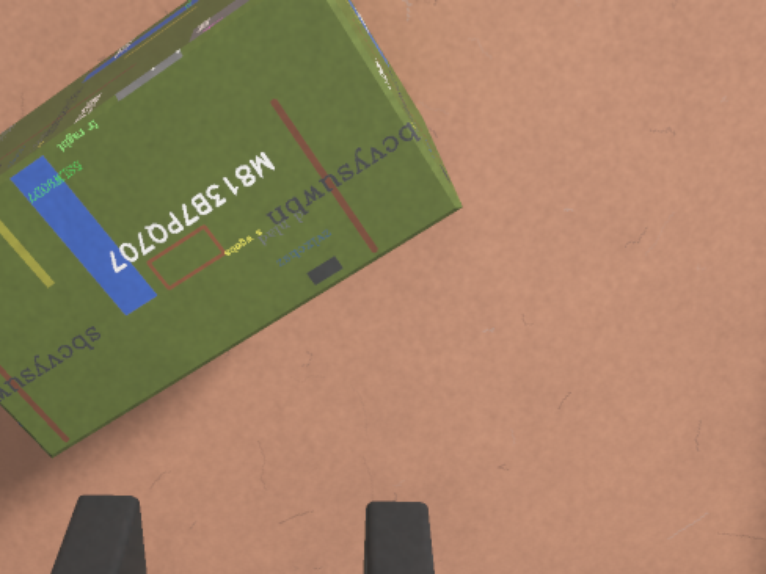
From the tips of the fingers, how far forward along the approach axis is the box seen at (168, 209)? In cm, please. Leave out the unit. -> 2.5
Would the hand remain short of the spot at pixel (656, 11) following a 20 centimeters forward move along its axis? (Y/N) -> N
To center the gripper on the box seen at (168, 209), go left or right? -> left
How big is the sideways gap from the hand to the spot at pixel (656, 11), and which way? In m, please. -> 0.061 to the right
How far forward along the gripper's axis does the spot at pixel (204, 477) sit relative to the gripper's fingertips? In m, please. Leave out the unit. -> 0.067
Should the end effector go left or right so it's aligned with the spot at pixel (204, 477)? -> left
